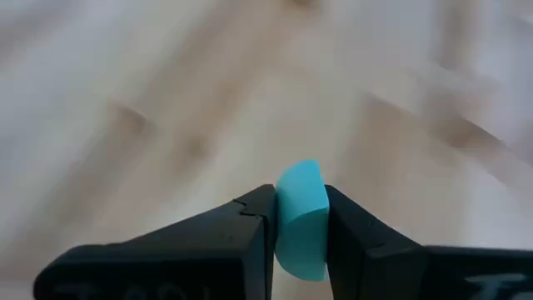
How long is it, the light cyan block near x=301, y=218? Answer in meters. 0.046
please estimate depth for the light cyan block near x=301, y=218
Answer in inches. 3.4
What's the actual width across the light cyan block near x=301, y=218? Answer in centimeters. 1.6
